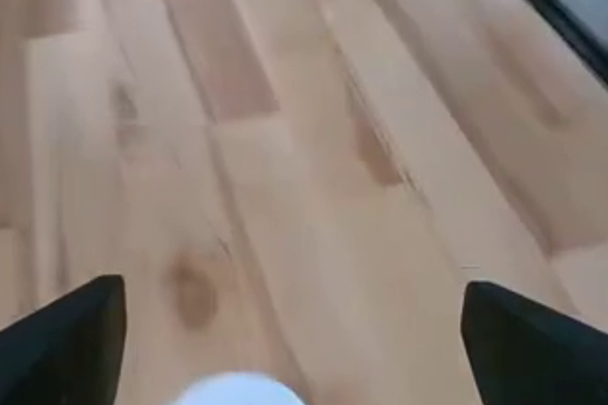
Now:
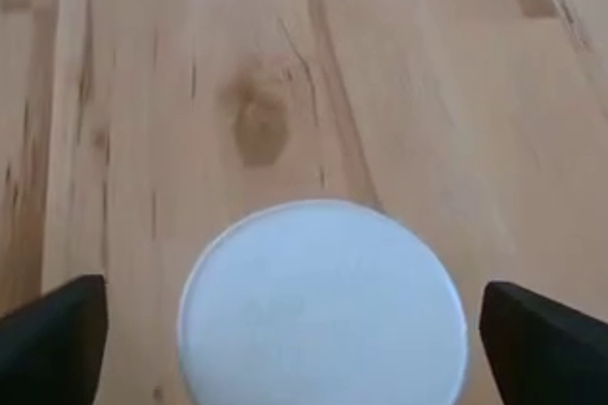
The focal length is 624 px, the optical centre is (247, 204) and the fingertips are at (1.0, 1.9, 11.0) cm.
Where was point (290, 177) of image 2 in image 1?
[222, 335]
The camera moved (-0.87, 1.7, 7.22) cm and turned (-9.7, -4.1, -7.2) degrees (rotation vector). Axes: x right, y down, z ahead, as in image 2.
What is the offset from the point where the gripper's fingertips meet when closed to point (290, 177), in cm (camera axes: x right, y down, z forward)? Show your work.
Match in image 1: (222, 335)
Lens distortion: small
Corrected for the turn = (222, 335) rotated by (9.7, 4.1, 7.2) degrees = (257, 226)
Parallax in y = 226 − 177 = 49 px
Pixels from centre = 226 − 204 = 22 px
Depth = (focal length × move down − pixels from centre × move ahead) / parallax = (624 × 1.7 − 22 × 7.22) / 49 = (1060.8 − 158.84) / 49 = 901.96 / 49 = 18.4 cm
Right of the camera = (x − centre x) × depth / focal length = (290 − 247) × 18.4 / 624 = 1.3 cm
Down from the camera = (y − centre y) × depth / focal length = (177 − 204) × 18.4 / 624 = -0.8 cm
From the fingertips = (right, down, depth) − fingertips = (1.3, -0.8, 18.4) − (1.0, 1.9, 11.0) = (0.3, -2.7, 7.4) cm
If I closed now, would that point be between the fingertips? no
